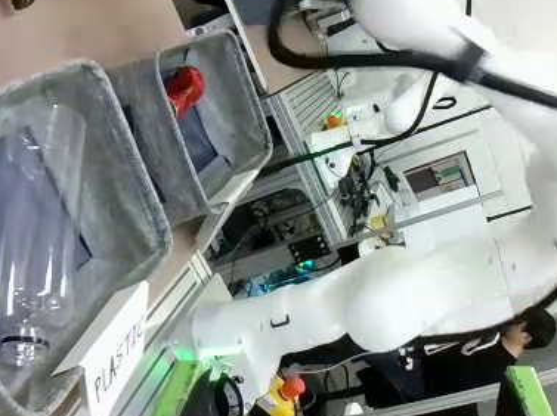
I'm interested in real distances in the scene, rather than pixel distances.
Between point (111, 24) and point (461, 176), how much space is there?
1837 millimetres

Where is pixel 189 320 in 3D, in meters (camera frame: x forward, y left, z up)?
(0.922, 0.158, -0.197)

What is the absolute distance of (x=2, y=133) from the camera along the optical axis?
470 millimetres

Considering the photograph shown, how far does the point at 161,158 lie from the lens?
2.114ft

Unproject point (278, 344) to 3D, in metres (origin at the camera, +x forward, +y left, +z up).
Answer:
(0.869, 0.001, -0.226)

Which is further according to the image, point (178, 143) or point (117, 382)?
point (178, 143)

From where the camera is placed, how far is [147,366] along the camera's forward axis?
2.570ft

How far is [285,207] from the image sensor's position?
7.395 feet

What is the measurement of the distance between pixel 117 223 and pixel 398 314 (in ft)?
1.38

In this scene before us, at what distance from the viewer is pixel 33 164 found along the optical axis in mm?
508

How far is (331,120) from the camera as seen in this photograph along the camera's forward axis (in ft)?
6.96

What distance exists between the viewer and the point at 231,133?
0.90 m

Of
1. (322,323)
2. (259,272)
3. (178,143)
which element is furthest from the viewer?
(259,272)

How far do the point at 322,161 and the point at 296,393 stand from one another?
3.667 ft

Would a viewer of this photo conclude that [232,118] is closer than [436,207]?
Yes

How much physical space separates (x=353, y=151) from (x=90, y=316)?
1738mm

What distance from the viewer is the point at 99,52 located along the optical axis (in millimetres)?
681

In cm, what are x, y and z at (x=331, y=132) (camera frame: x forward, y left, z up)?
(196.9, -19.5, 28.4)

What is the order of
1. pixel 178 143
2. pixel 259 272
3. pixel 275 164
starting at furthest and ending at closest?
pixel 259 272 → pixel 275 164 → pixel 178 143

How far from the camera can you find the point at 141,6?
816 millimetres

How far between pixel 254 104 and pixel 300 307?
0.34 m

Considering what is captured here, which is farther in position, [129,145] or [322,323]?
[322,323]

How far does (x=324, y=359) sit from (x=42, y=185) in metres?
2.15
